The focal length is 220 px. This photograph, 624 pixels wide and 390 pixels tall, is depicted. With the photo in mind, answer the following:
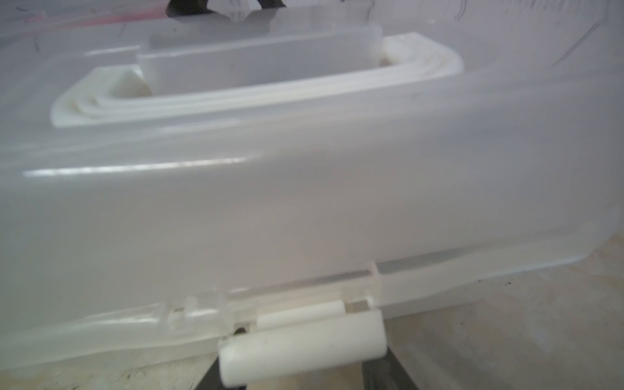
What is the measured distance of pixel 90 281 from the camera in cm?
6.1

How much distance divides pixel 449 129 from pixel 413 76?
0.070 feet

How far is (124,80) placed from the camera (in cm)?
6.7

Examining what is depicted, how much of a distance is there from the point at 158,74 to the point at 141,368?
14.5 centimetres

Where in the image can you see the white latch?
[300, 344]

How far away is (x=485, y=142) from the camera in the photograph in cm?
5.7

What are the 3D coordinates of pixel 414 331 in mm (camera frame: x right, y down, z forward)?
(63, 72, 129)

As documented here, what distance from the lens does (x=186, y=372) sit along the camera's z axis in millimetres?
120

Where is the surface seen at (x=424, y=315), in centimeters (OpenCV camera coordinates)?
(7.2, 6.6, 13.5)

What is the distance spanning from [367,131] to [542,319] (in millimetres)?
170

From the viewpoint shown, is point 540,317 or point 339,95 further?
point 540,317

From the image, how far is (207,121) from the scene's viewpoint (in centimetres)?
5.4

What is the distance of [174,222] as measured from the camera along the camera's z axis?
55 mm

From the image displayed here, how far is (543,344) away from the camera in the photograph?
12.4cm

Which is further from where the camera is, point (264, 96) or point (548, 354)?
point (548, 354)

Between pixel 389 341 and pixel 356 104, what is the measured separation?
0.416 feet

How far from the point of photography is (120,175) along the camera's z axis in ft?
0.16

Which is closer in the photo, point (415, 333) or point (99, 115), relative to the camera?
point (99, 115)
